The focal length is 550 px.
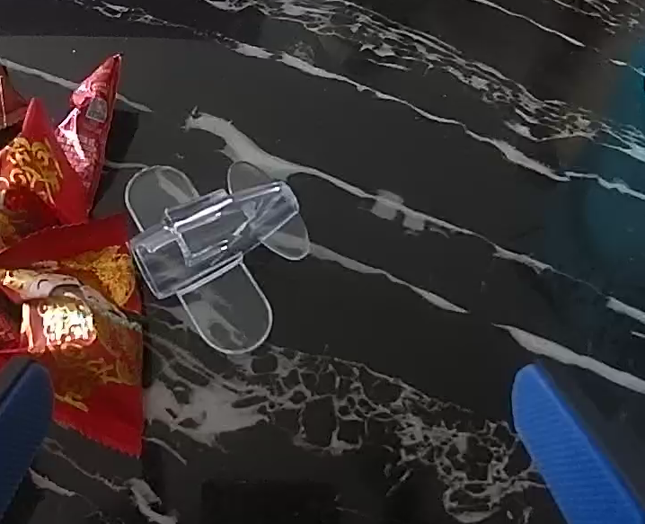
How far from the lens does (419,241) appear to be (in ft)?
0.676

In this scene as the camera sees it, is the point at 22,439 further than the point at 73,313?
No

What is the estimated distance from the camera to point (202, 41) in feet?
0.801

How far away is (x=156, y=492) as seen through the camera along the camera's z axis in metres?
0.159

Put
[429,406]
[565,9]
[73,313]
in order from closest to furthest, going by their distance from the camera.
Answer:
[73,313]
[429,406]
[565,9]

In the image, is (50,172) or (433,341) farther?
(433,341)

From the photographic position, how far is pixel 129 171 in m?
0.208

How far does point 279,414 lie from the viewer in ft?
0.571

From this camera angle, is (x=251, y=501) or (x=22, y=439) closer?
(x=22, y=439)

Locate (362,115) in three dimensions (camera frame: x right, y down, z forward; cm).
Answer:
(1.8, -6.2, 23.0)

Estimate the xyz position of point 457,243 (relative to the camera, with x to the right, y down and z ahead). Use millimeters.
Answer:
(52, -7, 207)

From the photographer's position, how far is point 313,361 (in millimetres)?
183

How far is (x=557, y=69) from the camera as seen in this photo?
0.257 metres

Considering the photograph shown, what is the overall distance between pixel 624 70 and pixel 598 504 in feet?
0.879

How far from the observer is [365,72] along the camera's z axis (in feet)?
0.797

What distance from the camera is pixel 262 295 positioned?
190 mm

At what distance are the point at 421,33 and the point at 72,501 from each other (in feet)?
0.838

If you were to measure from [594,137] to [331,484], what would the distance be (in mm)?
194

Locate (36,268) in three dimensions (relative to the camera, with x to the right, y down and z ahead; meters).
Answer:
(-0.092, 0.004, 0.162)

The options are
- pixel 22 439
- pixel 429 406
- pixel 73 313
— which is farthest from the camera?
pixel 429 406

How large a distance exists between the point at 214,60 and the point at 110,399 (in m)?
0.160

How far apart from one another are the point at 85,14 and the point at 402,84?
168mm

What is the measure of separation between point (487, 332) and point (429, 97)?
0.361ft
